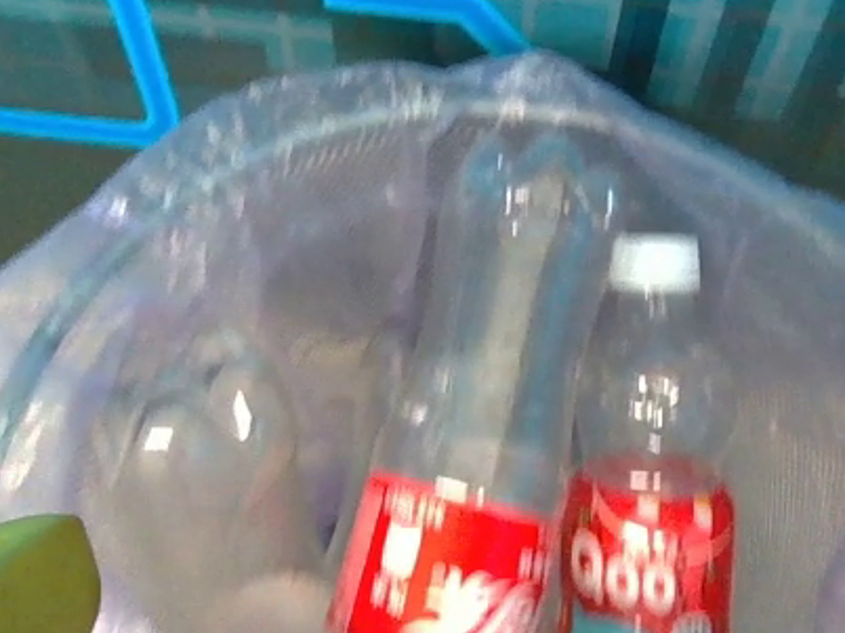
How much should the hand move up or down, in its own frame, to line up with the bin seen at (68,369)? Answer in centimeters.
Down by 4.5 centimeters
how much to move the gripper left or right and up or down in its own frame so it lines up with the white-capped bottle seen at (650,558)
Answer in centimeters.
Right by 5.0 centimeters, down by 13.4 centimeters
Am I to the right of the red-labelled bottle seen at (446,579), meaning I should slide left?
Yes
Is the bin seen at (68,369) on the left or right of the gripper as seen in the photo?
Left
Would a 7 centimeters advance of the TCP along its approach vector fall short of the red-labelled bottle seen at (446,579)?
Yes
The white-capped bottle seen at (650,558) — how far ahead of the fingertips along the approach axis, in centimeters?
12.5 centimeters
